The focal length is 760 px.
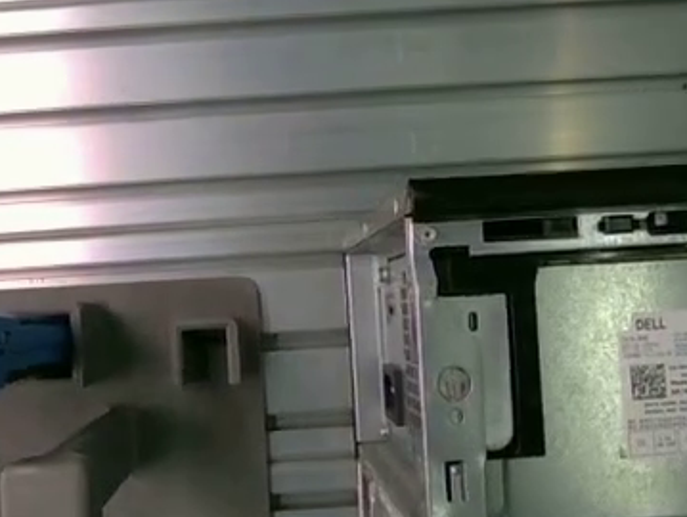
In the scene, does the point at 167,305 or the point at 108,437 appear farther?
the point at 167,305

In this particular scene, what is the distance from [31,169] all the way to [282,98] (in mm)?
131

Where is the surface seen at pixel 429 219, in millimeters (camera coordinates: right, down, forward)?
(23, -11, 216)

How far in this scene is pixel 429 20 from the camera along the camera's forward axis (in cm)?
39.4

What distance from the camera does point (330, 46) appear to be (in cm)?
38.7

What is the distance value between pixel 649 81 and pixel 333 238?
0.18 metres

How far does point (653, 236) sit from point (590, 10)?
217 mm

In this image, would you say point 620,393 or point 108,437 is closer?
point 620,393

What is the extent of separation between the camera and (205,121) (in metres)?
0.38

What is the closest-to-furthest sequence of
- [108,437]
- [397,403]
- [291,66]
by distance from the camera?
[108,437], [397,403], [291,66]

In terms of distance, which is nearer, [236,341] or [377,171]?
[236,341]

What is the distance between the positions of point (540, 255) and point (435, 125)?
0.597 feet

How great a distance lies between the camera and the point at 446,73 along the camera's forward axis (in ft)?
1.29

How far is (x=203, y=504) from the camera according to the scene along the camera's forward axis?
0.36 m

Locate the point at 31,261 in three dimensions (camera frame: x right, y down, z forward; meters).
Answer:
(-0.156, 0.001, 0.365)

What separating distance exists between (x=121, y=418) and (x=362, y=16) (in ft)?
0.76

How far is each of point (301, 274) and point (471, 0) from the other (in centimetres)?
16.3

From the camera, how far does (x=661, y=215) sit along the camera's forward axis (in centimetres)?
22.4

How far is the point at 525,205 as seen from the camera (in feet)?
0.72

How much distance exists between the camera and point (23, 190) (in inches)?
14.43

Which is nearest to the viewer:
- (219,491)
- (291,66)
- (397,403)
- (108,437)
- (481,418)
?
(481,418)

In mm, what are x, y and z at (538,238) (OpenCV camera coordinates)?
(54, -5, 221)

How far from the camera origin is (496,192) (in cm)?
21.7
